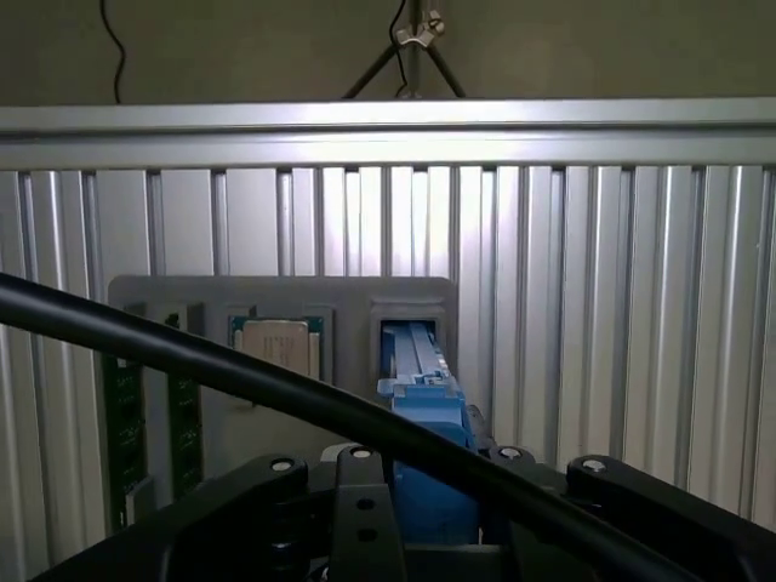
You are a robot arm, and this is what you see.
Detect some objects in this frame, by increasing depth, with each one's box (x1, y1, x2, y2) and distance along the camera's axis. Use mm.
1. green RAM module: [102, 355, 147, 531], 274 mm
2. green RAM module: [165, 313, 204, 501], 275 mm
3. gray plastic tray: [109, 276, 457, 477], 278 mm
4. black tripod: [343, 15, 466, 99], 733 mm

